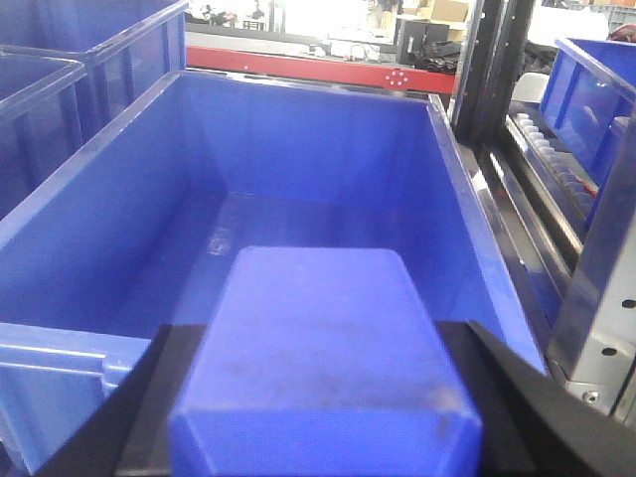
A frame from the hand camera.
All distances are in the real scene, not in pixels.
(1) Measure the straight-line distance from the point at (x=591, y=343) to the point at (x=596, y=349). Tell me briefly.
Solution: Estimated: 0.8 cm.
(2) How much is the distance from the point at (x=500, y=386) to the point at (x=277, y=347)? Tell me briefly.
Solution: Roughly 4.1 cm in a straight line.
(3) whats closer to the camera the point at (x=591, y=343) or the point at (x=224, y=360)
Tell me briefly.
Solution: The closer one is the point at (x=224, y=360).
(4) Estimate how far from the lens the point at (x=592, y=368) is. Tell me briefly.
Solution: Depth: 44.1 cm.
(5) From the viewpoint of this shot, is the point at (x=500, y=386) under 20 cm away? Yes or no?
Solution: Yes
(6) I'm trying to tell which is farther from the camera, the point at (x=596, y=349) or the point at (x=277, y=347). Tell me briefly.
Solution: The point at (x=596, y=349) is more distant.
